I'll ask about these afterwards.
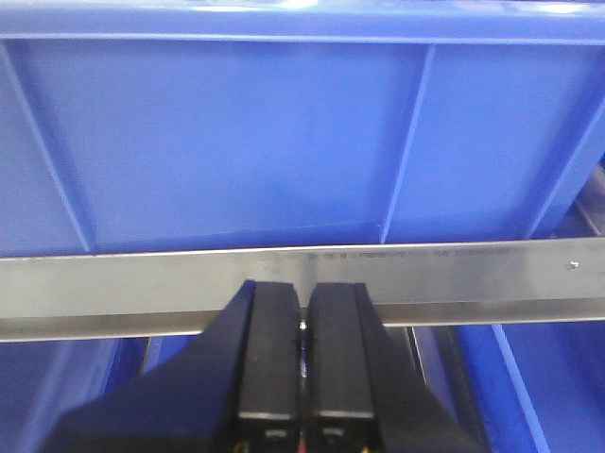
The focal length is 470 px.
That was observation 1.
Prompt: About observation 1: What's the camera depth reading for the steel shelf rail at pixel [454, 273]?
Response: The image puts the steel shelf rail at pixel [454, 273] at a depth of 306 mm.

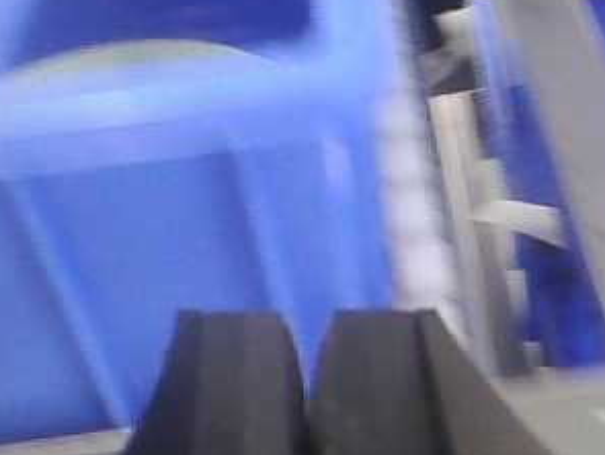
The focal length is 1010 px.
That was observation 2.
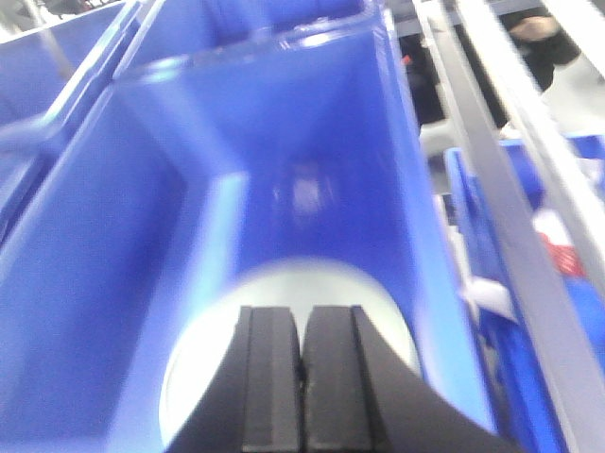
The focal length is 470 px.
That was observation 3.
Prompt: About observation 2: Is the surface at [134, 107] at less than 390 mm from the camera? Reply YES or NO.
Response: YES

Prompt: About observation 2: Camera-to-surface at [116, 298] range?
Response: Measured from the camera, the surface at [116, 298] is 319 mm away.

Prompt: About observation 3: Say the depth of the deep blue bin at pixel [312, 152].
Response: The camera is separated from the deep blue bin at pixel [312, 152] by 657 mm.

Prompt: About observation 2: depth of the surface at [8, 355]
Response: The surface at [8, 355] appears at a camera distance of 340 mm.

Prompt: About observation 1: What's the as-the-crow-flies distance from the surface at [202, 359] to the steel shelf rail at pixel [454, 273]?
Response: The distance from the surface at [202, 359] to the steel shelf rail at pixel [454, 273] is 258 mm.

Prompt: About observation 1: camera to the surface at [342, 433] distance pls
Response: Judging by eye, the surface at [342, 433] is 72 mm from the camera.

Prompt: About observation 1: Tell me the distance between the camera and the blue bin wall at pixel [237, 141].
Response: The blue bin wall at pixel [237, 141] appears at a camera distance of 238 mm.

